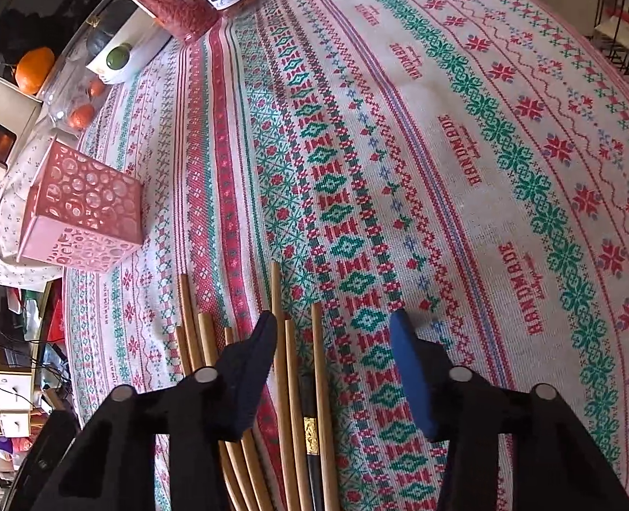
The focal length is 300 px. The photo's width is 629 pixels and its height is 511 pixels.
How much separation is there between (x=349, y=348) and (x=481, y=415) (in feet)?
0.263

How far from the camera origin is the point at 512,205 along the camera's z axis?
0.366ft

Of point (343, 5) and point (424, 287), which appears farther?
point (343, 5)

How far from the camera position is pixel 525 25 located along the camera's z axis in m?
0.113

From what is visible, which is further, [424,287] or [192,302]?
[192,302]

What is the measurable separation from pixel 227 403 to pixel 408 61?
0.195 meters

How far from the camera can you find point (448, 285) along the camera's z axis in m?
0.120

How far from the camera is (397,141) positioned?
143 millimetres

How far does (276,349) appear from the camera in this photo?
0.144m

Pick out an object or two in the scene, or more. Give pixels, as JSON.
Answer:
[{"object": "gold band", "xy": [312, 428]}]

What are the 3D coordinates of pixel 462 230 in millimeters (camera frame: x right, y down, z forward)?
(66, -11, 121)

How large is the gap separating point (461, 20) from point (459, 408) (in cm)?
22.3

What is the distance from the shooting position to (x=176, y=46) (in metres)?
0.290

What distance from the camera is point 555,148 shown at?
0.102 meters

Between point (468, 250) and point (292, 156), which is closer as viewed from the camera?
point (468, 250)

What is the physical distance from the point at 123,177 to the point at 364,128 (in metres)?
0.215

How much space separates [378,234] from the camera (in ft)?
0.452

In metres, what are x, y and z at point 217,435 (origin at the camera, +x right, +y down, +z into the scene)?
(-0.026, 0.047, 0.065)
